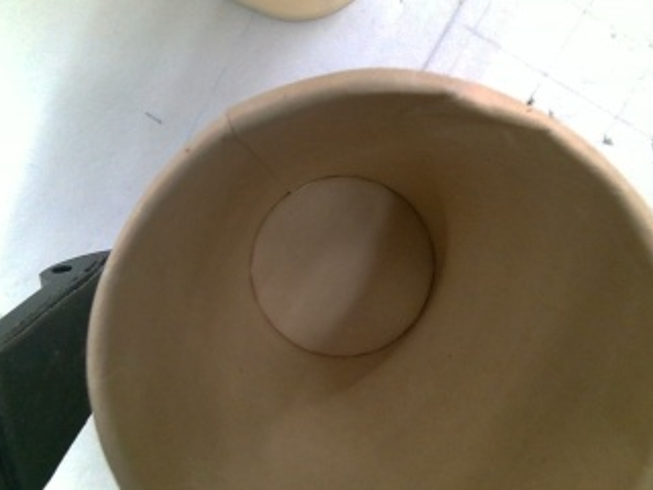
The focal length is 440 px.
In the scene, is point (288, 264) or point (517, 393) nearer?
point (517, 393)

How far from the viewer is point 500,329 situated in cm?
7.3

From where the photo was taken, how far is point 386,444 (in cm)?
9.5

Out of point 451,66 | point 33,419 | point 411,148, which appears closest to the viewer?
point 33,419

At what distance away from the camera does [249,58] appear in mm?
126

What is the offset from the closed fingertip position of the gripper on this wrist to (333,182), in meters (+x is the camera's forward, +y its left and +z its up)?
(0.015, -0.001, 0.025)

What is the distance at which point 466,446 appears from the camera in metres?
0.083

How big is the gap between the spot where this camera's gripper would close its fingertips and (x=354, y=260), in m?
0.020

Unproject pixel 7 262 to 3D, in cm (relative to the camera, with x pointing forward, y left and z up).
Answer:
(12.9, 9.9, -0.5)

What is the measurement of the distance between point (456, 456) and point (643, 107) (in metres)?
0.113

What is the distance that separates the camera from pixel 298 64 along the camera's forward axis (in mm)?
126

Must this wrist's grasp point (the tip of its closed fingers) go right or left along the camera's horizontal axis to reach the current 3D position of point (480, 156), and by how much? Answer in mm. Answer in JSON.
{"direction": "right", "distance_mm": 22}

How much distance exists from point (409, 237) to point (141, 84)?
0.090 metres

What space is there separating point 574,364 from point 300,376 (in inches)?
1.97

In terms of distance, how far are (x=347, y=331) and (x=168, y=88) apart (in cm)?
8.9

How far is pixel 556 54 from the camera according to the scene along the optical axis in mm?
129

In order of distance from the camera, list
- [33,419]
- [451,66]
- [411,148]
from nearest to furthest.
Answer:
[33,419] → [411,148] → [451,66]

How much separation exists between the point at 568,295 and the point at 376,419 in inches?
1.81

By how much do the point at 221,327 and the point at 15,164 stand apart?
0.322 ft

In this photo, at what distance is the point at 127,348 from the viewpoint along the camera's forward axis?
5.6 cm

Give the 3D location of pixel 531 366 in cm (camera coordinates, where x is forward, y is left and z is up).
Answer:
(6.7, -3.0, -1.8)

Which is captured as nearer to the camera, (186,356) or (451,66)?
(186,356)

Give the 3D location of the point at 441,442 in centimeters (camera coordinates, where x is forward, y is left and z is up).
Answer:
(8.9, -2.2, -3.9)

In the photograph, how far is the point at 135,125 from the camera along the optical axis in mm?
126

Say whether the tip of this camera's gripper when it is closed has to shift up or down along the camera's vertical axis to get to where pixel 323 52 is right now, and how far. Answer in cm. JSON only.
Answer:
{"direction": "up", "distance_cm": 6.2}

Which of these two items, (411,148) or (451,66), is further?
(451,66)

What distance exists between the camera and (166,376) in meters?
0.054
